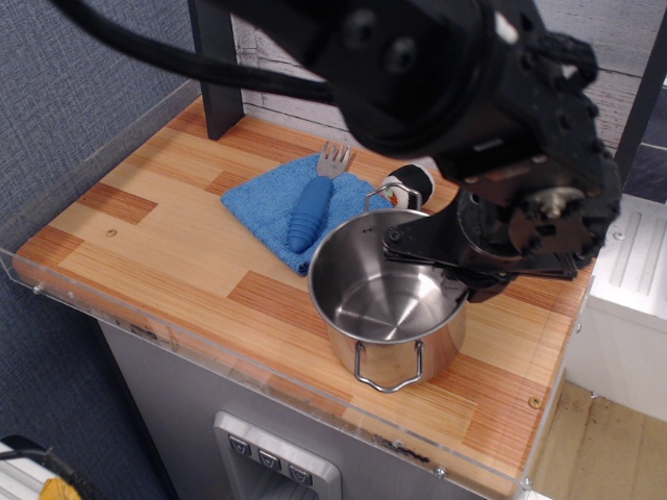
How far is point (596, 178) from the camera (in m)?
0.196
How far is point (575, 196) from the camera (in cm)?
20.4
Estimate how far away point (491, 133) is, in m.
0.175
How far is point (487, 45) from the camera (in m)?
0.144
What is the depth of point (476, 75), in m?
0.144
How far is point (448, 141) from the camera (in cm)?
15.0
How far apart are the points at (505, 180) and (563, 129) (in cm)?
2.2
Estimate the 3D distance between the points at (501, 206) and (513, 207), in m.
0.004
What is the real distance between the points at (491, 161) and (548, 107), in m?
0.022
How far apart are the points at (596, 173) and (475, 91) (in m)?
0.071
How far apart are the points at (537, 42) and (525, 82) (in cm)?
2.2
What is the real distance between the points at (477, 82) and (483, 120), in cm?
2.5
